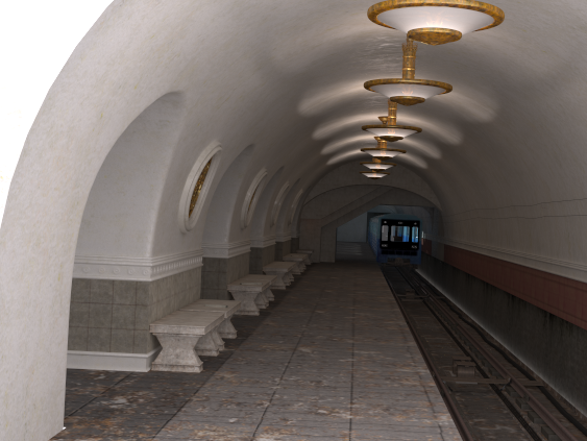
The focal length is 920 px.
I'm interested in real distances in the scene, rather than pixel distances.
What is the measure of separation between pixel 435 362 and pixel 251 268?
5.36 metres

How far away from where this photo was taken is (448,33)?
6573 mm

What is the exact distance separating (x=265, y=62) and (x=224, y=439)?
4.63 m

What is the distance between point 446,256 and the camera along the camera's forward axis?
3394cm

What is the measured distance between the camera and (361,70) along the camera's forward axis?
44.5 feet

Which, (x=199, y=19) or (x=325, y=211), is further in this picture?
(x=325, y=211)

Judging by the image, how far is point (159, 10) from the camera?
648 cm

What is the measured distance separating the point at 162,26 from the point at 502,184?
13377 millimetres

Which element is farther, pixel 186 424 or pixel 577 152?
pixel 577 152

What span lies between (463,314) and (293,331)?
15.1 metres

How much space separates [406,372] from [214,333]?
104 inches

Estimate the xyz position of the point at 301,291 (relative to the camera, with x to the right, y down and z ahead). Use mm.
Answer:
(202, 1662, 21764)

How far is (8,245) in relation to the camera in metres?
5.94

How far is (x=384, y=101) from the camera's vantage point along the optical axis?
1746cm

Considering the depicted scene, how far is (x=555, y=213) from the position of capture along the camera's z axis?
15.0 metres

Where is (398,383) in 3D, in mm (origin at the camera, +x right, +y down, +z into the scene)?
(1136, 1751, 9947)

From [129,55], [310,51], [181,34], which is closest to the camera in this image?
[129,55]

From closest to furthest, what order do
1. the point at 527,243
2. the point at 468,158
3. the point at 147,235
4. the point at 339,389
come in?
the point at 339,389, the point at 147,235, the point at 527,243, the point at 468,158

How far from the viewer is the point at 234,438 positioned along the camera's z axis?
725cm

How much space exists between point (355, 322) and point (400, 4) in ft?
32.2

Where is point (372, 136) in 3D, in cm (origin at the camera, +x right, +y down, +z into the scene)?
(213, -226, 2466)

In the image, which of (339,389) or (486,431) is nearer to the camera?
(339,389)

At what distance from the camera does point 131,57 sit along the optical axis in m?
6.76
